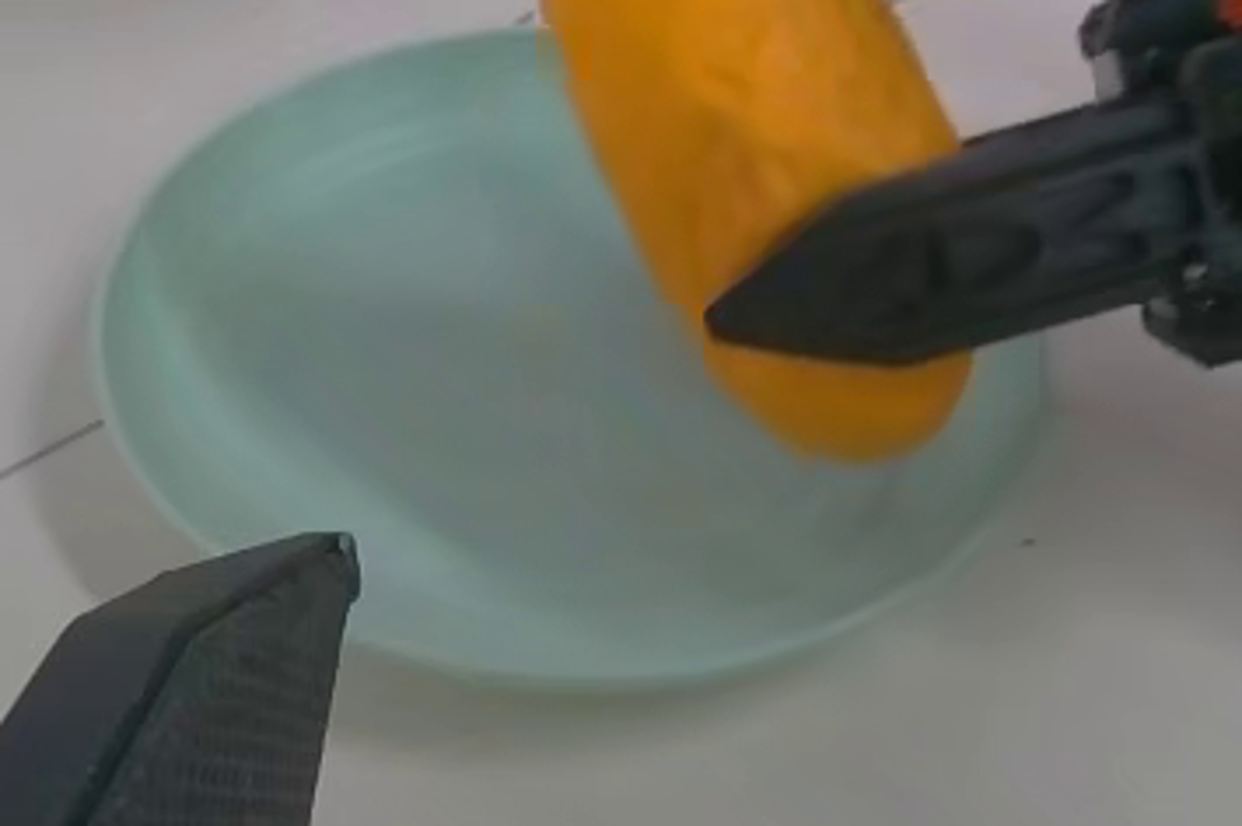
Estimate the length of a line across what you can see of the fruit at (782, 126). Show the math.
True size ≈ 5.3 cm
Edge pixels: (616, 206), (919, 61)
Size in the image = √((919 - 616)² + (206 - 61)²) = 336 px
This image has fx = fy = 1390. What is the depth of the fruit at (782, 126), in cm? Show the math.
Distance = focal length · true size / size in the image = 1390 · 5.3 / 336 = 21.9 cm
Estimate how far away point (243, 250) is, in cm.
29.0
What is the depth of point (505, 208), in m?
0.309
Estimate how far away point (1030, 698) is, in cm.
23.5
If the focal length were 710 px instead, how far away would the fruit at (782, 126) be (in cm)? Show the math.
Distance = focal length · true size / size in the image = 710 · 5.3 / 336 = 11.2 cm
